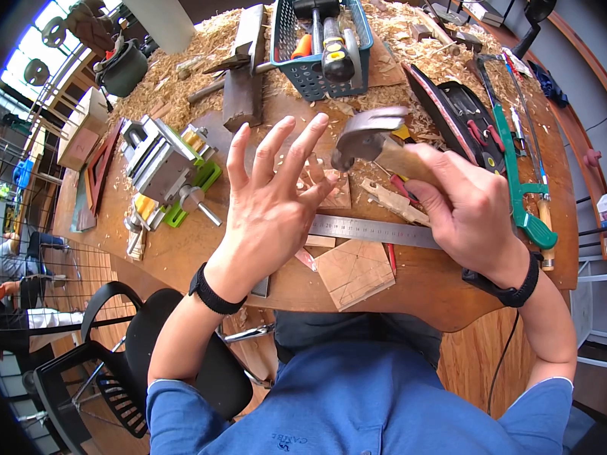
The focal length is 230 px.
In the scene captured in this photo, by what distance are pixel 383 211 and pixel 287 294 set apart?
0.182 m

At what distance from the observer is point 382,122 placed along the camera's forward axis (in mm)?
148

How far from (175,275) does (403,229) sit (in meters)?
0.372

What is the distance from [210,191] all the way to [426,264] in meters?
0.360

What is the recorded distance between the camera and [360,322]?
42.5cm

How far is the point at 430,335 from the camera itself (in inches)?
16.30

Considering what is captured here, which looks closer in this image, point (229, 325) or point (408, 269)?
point (408, 269)

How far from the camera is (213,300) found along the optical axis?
8.83 inches

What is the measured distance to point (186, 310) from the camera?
9.25 inches

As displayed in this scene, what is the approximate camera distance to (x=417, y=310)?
0.291 m

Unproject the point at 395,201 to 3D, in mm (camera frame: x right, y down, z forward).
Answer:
(127, -37, 305)

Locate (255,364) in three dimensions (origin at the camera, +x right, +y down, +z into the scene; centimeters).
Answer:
(-25.3, 69.0, 101.2)

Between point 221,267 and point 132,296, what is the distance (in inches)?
26.22

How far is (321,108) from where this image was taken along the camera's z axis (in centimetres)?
36.2

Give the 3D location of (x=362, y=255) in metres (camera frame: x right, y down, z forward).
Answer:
(0.079, 0.037, 0.304)

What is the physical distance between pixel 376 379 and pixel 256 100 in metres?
0.474

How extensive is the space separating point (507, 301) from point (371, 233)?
0.643 feet

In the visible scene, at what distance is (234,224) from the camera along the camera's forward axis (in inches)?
9.04

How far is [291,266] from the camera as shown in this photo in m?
0.326
